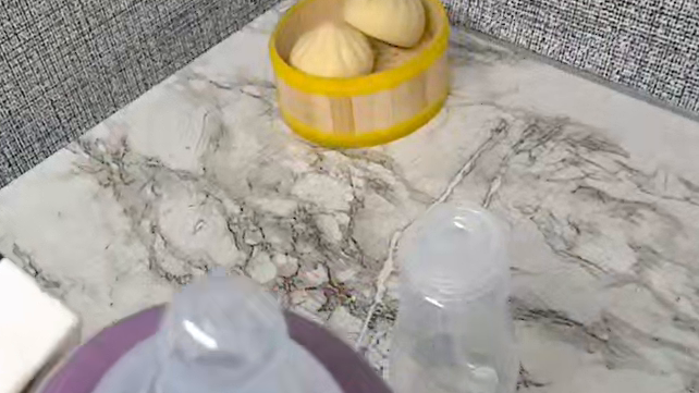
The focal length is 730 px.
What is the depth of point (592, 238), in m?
0.549
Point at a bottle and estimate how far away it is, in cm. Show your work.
Pixel: (455, 343)
Opposite edges: (396, 320), (510, 320)
Span in pixels = 510 - 396 = 114 px
True span: about 6.1 cm
Depth = focal length * true span / span in pixels = 730 * 6.1 / 114 = 39.1 cm
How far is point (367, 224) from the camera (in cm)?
60.7
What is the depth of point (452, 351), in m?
0.406
